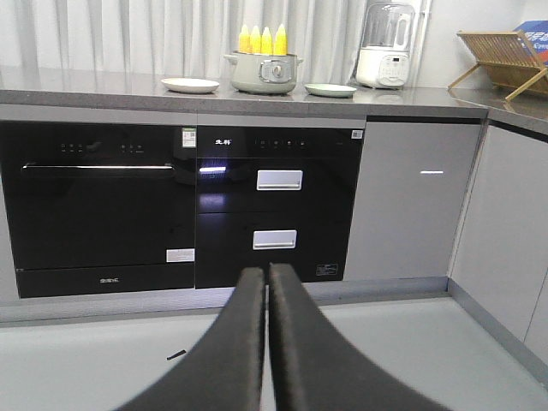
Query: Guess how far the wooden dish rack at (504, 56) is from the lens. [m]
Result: 1.86
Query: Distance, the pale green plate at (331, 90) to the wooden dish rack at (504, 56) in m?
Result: 0.90
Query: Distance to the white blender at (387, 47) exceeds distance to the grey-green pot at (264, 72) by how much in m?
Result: 0.46
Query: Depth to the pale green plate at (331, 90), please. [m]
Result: 1.52
